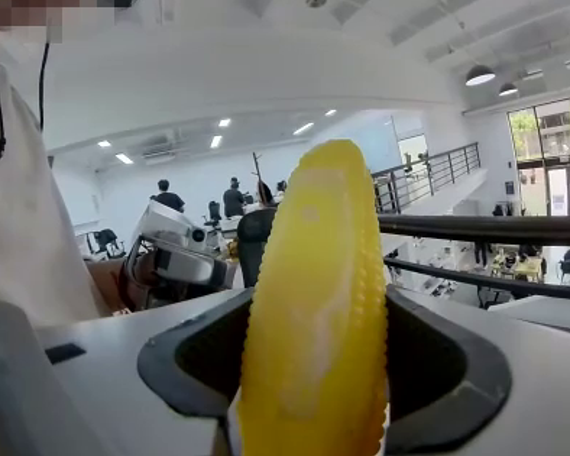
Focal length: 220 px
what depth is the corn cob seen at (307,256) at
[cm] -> 7.9 centimeters.
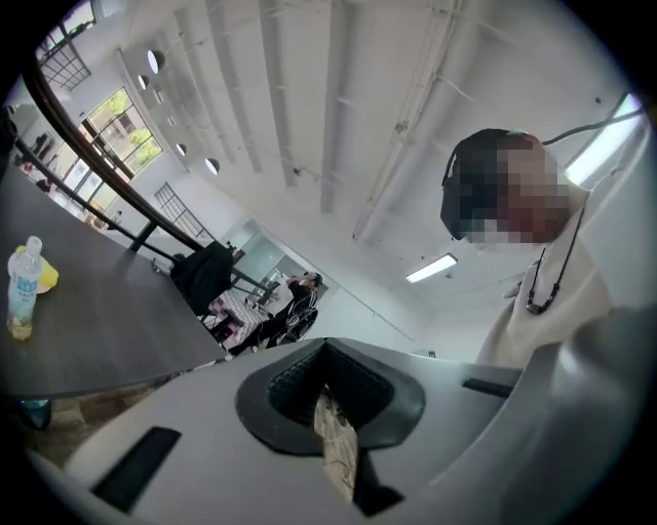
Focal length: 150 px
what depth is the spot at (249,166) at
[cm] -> 387.4 centimeters.
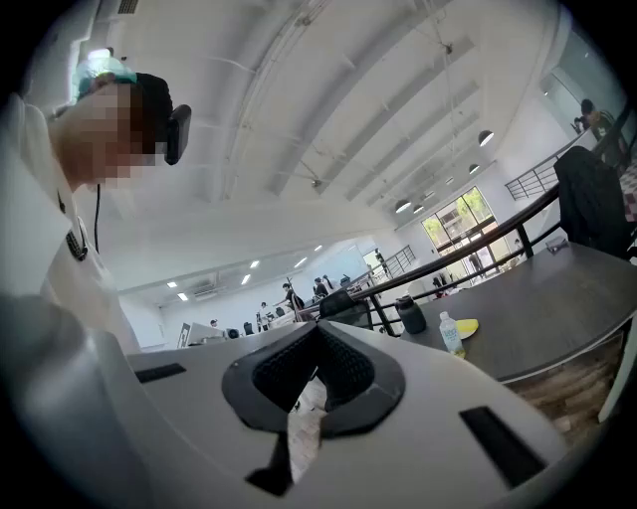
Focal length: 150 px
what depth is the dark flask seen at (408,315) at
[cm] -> 71.0 centimeters.
